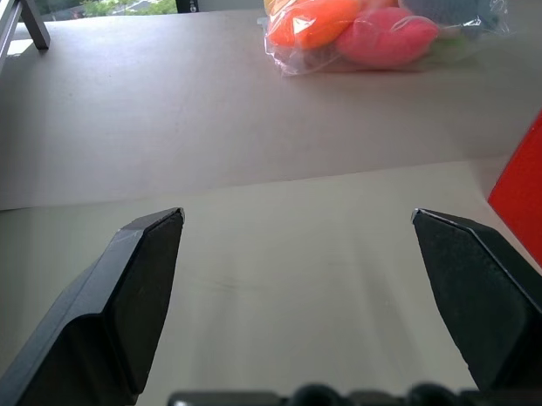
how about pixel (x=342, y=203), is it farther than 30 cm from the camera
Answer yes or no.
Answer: no
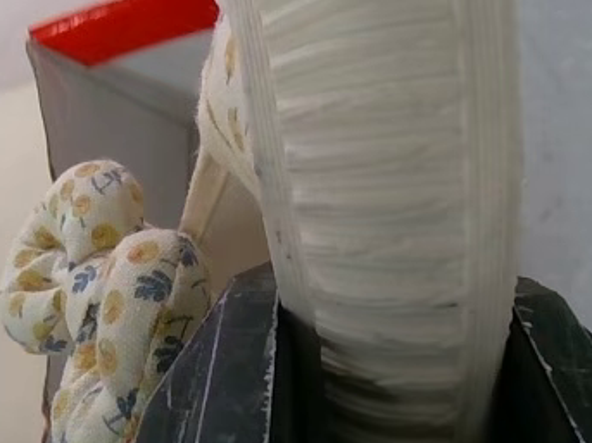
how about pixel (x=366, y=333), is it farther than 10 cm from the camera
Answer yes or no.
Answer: no
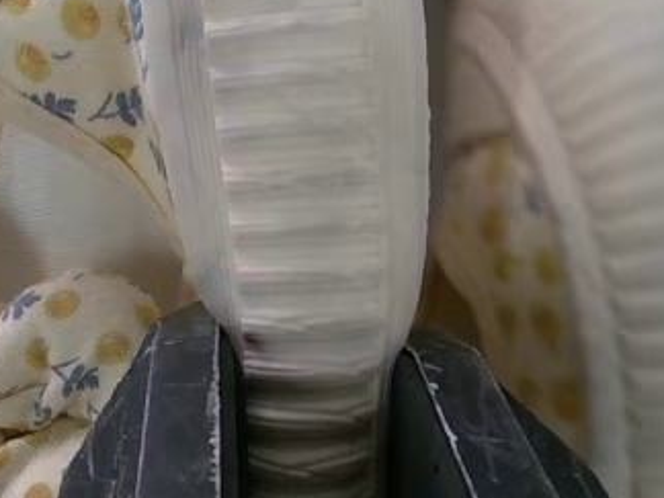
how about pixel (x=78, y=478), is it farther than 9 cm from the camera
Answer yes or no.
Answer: no
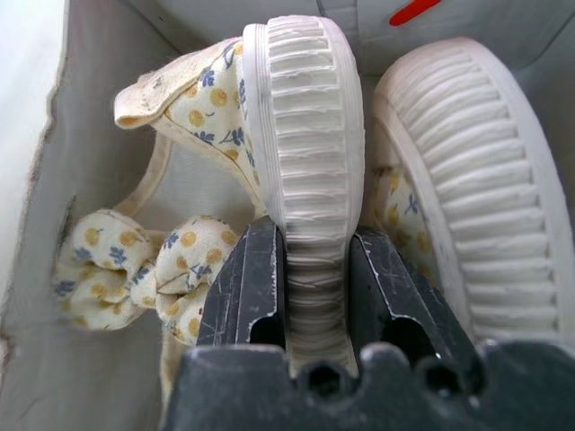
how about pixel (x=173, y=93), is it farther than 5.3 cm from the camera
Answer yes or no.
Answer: yes
